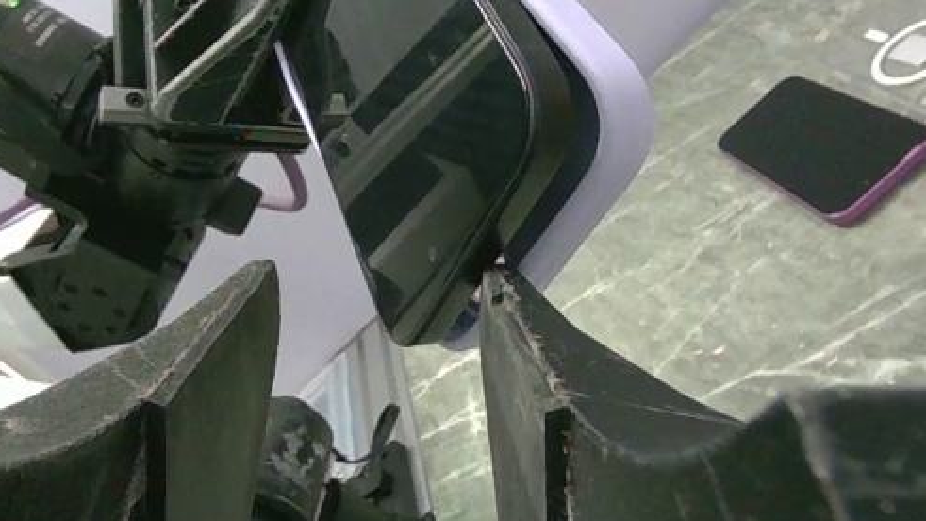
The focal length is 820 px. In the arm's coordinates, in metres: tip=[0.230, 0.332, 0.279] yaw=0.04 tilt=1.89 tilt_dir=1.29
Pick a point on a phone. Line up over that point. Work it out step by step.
Phone: pixel (834, 150)
Going straight down, the gripper lands at: (424, 316)
Error right in the image ≈ 0.108 m
Error up in the image ≈ 0.312 m
Image right, in the arm's axes = (cos(yaw), sin(yaw)) = (cos(0.04), sin(0.04)) = (0.999, 0.040)
Image up, in the arm's axes = (-sin(yaw), cos(yaw)) = (-0.040, 0.999)
Move = error right × image right + error up × image up = 0.108 × (0.999, 0.040) + 0.312 × (-0.040, 0.999) = (0.095, 0.316) m
New position = tip + move = (0.230, 0.332) + (0.095, 0.316) = (0.325, 0.648) m
Distance to move = √(0.095² + 0.316²) = 0.330 m
Lined up already (within 0.02 m)? 0.330 ≥ 0.02, so no
